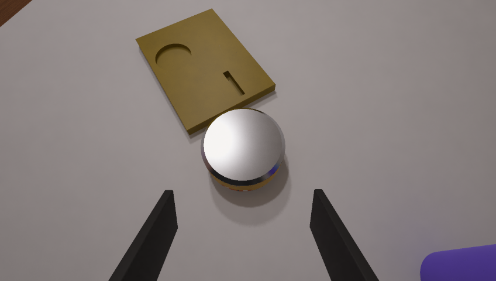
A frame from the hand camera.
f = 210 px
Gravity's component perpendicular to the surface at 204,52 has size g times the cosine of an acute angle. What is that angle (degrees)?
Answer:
0°
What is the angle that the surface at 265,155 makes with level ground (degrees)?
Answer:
0°
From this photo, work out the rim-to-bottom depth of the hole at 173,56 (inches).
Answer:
0.2 inches
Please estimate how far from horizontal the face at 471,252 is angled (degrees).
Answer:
81°
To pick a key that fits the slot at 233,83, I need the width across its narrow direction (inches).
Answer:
0.3 inches
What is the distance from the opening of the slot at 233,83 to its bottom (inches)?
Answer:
0.3 inches
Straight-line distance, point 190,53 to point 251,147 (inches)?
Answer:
6.9 inches
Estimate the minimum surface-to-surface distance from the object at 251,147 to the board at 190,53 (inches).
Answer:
0.5 inches
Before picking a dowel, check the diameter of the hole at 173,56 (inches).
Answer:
1.9 inches
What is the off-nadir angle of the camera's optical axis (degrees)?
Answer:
24°
